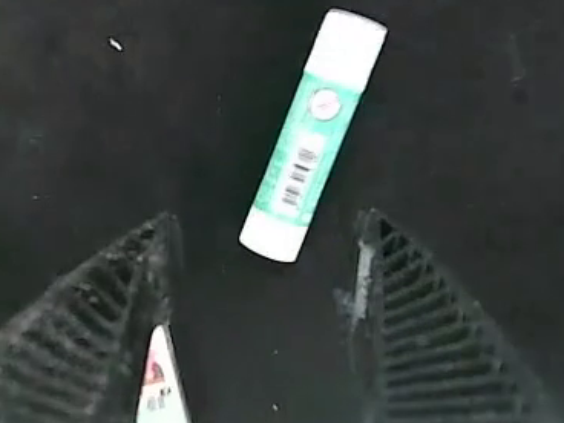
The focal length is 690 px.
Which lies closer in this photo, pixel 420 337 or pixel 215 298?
pixel 420 337

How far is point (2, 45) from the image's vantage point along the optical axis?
0.738 ft

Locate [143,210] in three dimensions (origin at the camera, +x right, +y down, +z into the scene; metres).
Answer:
(-0.049, 0.000, 0.242)

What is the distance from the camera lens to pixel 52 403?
9.0 centimetres

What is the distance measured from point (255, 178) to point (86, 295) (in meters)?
0.138

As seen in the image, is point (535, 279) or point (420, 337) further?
point (535, 279)

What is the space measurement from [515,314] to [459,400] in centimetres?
17.5

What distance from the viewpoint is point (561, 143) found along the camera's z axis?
24.7 centimetres

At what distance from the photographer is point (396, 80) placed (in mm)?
239

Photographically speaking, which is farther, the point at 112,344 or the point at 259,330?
the point at 259,330

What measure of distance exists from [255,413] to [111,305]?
16.3 centimetres

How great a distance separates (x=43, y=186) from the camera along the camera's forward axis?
0.237 meters

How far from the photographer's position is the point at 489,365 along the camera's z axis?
0.099 m

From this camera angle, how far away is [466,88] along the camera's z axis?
0.791ft

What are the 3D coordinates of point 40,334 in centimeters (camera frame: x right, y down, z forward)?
(-3.5, 1.8, 10.1)

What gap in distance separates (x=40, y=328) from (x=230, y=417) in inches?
6.62

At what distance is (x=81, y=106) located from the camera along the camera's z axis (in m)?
0.232
